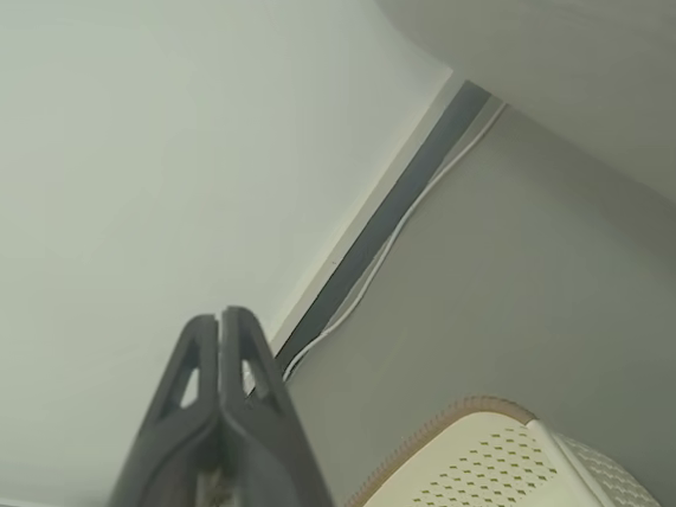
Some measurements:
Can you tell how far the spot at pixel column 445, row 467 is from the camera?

Looks like 20.6 inches.

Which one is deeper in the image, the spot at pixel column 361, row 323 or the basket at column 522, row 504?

The more distant is the spot at pixel column 361, row 323.

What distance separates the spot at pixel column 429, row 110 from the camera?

It's 31.4 inches away.

